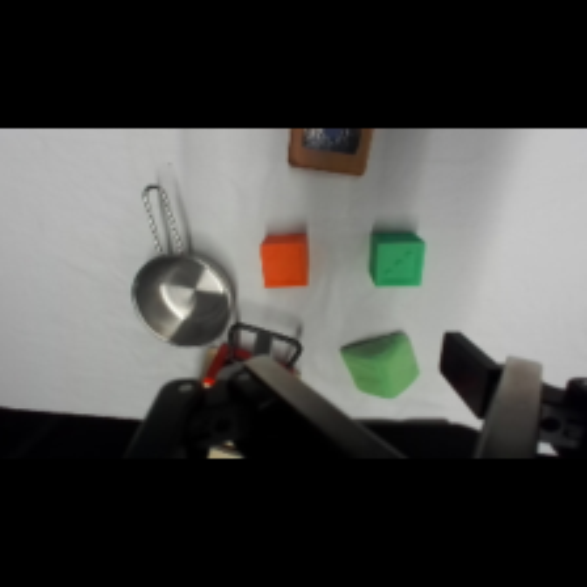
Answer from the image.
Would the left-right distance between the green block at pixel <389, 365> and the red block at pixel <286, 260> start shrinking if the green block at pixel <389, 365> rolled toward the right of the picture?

No

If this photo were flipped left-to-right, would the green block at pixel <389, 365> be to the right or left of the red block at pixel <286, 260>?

Left

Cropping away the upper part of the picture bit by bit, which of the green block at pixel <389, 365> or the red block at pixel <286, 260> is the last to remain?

The green block

